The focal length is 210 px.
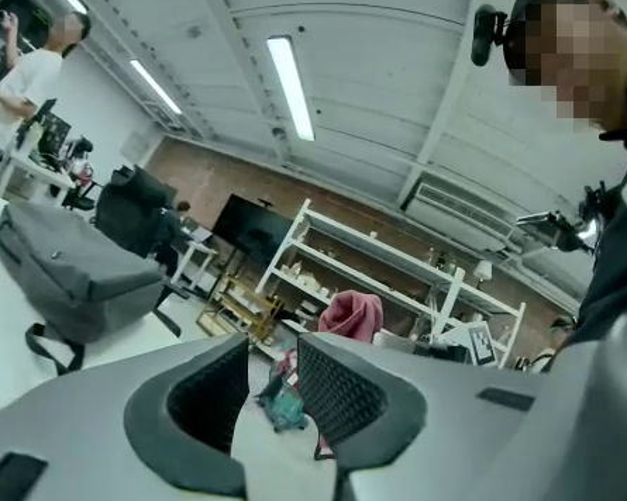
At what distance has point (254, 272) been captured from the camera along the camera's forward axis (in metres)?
3.241

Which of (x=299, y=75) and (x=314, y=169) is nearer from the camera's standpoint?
(x=299, y=75)

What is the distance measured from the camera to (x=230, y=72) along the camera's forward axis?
84.35 inches

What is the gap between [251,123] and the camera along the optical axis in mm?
3178

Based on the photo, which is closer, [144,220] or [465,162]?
[144,220]

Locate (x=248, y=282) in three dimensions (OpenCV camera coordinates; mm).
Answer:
(-999, 510, 3210)

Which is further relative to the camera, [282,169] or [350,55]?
[282,169]

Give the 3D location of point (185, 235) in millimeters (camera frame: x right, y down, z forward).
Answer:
(-1837, -194, 2707)

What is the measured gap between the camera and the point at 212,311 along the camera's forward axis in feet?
8.016

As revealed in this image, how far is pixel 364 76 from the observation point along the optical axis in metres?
1.638

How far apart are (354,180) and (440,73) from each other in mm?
2191

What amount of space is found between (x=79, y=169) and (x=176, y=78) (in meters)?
2.366

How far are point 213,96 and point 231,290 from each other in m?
3.321

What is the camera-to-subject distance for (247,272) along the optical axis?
10.664 feet

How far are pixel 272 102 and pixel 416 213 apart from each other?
2541mm

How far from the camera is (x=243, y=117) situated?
309.2 cm

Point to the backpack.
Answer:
(66, 272)

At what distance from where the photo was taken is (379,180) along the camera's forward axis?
3.214 m
